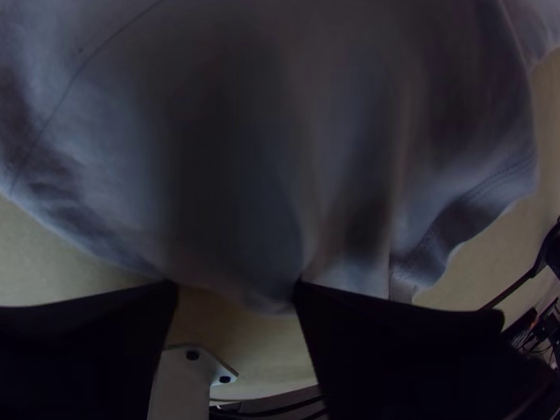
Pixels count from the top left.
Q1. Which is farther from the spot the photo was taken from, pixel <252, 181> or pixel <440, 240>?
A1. pixel <440, 240>

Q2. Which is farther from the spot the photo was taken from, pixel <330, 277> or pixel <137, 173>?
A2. pixel <330, 277>

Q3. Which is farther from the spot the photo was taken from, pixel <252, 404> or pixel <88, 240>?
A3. pixel <252, 404>

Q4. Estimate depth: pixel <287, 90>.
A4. 7.0 centimeters

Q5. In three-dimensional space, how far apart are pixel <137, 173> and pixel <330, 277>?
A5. 8.2 centimeters

